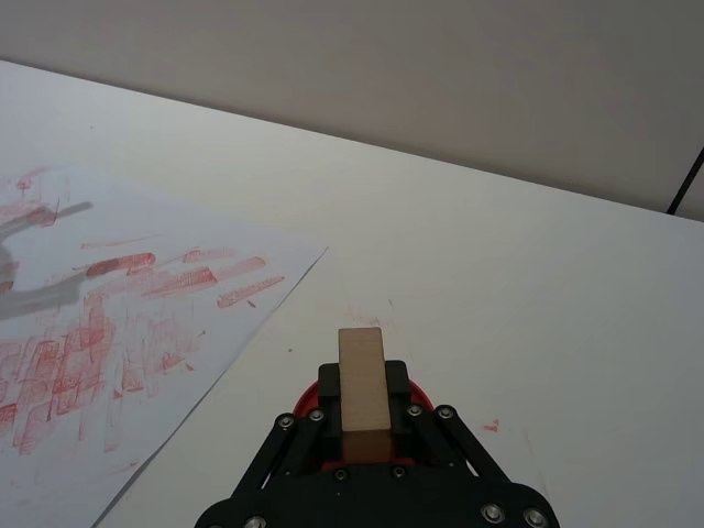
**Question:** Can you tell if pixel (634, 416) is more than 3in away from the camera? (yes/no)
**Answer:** Yes.

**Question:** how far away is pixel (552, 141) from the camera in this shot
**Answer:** 0.338m.

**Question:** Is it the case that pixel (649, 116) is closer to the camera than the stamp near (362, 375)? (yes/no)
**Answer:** No.

